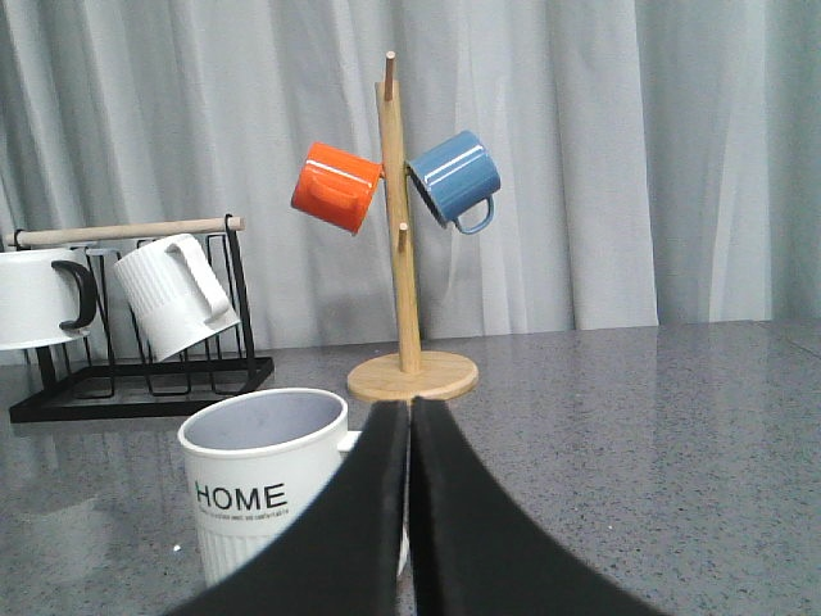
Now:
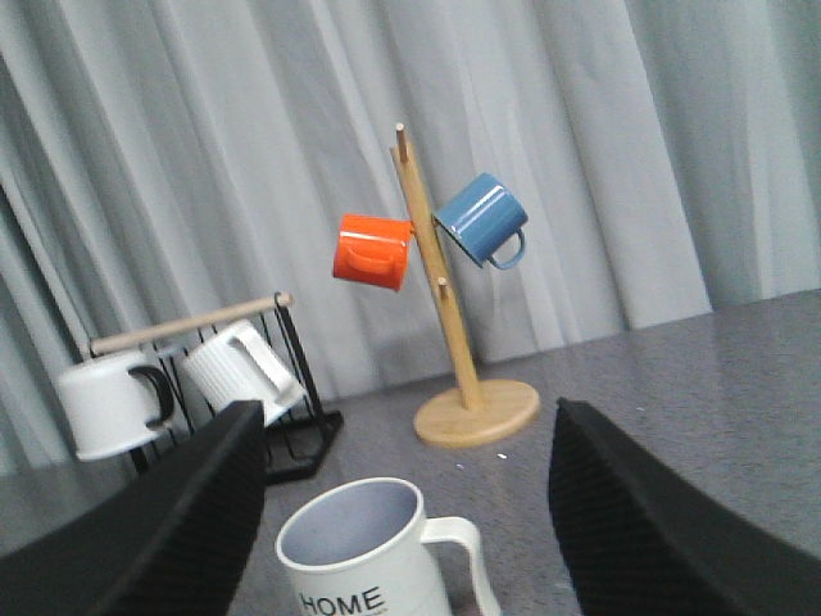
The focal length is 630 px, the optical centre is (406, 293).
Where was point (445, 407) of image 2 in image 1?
[382, 367]
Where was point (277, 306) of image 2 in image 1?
[226, 228]
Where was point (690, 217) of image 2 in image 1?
[655, 228]
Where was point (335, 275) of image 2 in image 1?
[293, 204]
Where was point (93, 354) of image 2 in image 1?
[17, 246]
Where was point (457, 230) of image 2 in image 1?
[428, 182]
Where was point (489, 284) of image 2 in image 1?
[447, 256]
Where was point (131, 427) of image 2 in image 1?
[43, 325]
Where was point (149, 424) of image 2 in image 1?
[63, 325]
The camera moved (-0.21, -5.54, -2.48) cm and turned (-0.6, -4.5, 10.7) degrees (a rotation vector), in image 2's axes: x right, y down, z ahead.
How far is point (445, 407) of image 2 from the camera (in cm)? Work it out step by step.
Match in image 1: (382, 367)
Lens distortion: small
Without the rotation = (382, 367) rotated by (0.6, 4.5, -10.7) degrees = (445, 359)
Shift in y = 359 − 407 = -48 px
Pixels from centre = 359 − 293 = 66 px
Depth = (focal length × move down − pixels from centre × move ahead) / shift = (630 × (-5.54) − 66 × (-2.48)) / (-48) = (-3490.2 − (-163.68)) / (-48) = -3326.52 / (-48) = 69.3 cm
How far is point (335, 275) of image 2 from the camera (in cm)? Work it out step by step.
Match in image 1: (293, 204)
Lens distortion: small
Without the rotation = (293, 204) rotated by (0.6, 4.5, -10.7) degrees = (328, 216)
Shift in y = 216 − 275 = -59 px
Pixels from centre = 216 − 293 = -77 px
Depth = (focal length × move down − pixels from centre × move ahead) / shift = (630 × (-5.54) − (-77) × (-2.48)) / (-59) = (-3490.2 − 190.96) / (-59) = -3681.16 / (-59) = 62.4 cm
